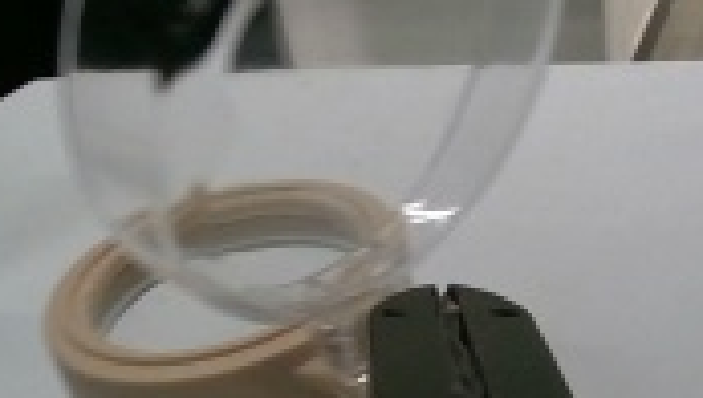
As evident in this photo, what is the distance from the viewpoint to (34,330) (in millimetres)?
368

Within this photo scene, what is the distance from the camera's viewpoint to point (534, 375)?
0.090 meters

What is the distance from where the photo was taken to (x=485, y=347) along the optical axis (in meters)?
0.101

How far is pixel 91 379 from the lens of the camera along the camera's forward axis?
0.549 feet

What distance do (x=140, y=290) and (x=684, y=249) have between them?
207 millimetres

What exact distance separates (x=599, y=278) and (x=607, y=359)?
47mm

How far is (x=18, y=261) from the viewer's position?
42.6cm

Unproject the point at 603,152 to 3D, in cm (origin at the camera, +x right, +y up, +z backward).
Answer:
(11.5, 2.1, -40.7)

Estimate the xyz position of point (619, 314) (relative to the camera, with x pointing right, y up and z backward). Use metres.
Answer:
(0.092, -0.040, -0.298)

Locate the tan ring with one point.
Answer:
(197, 363)

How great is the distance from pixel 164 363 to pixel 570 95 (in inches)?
13.96

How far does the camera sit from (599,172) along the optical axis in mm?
390

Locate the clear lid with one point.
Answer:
(310, 67)

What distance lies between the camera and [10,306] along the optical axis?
39.0cm

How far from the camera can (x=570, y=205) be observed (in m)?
0.371
